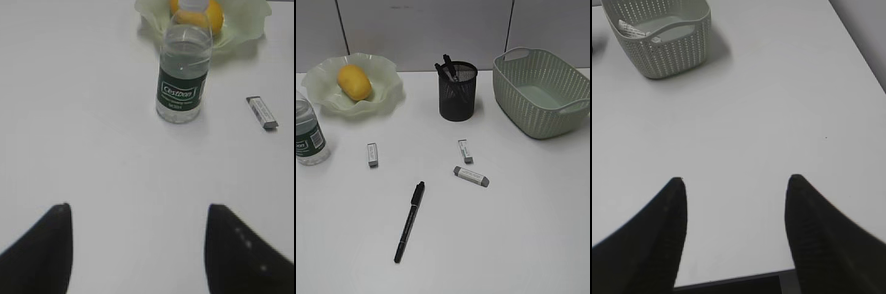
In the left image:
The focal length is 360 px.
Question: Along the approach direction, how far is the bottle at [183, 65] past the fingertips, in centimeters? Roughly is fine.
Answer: Around 31 cm forward.

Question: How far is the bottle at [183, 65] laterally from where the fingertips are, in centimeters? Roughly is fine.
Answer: From here, 6 cm right.

